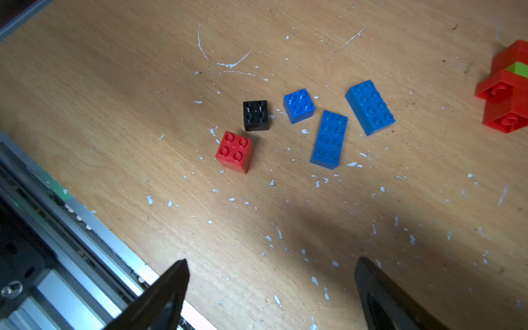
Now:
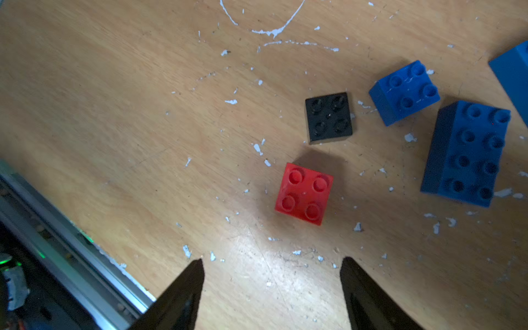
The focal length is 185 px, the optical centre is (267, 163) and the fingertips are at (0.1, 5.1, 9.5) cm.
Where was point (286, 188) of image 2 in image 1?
[223, 143]
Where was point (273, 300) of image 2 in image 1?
[211, 233]
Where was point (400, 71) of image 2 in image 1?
[296, 92]
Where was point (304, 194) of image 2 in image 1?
[233, 147]
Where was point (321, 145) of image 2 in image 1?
[253, 132]
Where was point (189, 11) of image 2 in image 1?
[176, 46]
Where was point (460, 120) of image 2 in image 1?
[325, 120]
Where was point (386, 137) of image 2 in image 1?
[291, 130]
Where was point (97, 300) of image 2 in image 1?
[65, 246]
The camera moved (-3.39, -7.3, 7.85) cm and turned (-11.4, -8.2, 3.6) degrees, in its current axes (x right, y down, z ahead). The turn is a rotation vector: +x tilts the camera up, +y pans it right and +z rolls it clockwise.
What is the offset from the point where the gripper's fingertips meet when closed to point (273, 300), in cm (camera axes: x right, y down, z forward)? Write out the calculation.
Same point in image 1: (211, 233)
Lens distortion: small
With the camera's turn undone = (211, 233) rotated by (11.4, 8.2, -3.6) degrees = (244, 194)
Shift in y = 194 - 300 = -106 px
Pixels from centre = 194 - 163 = 31 px
Depth = (focal length · move down - pixels from centre · move ahead) / shift = (185 · (-7.3) - 31 · 7.85) / (-106) = (-1350.5 - 243.35) / (-106) = -1593.85 / (-106) = 15.0 cm
Right of the camera ≈ 0.5 cm
Down from the camera ≈ 10.4 cm
Offset = (right, down, depth) - fingertips = (0.5, 10.4, 15.0) - (0.1, 5.1, 9.5) = (0.4, 5.3, 5.5) cm
Is that point where the fingertips would close? no
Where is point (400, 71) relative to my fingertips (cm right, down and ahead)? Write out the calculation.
Same point in image 1: (296, 92)
Lens distortion: small
With the camera's turn undone = (296, 92) rotated by (11.4, 8.2, -3.6) degrees = (322, 39)
Shift in x = 322 - 400 = -78 px
Pixels from centre = 322 - 267 = 55 px
Depth = (focal length · move right - pixels from centre · move ahead) / shift = (185 · (-3.39) - 55 · 7.85) / (-78) = (-627.15 - 431.75) / (-78) = -1058.9 / (-78) = 13.6 cm
Right of the camera ≈ 9.8 cm
Down from the camera ≈ -6.3 cm
Offset = (right, down, depth) - fingertips = (9.8, -6.3, 13.6) - (0.1, 5.1, 9.5) = (9.7, -11.4, 4.1) cm
Is that point where the fingertips would close? no
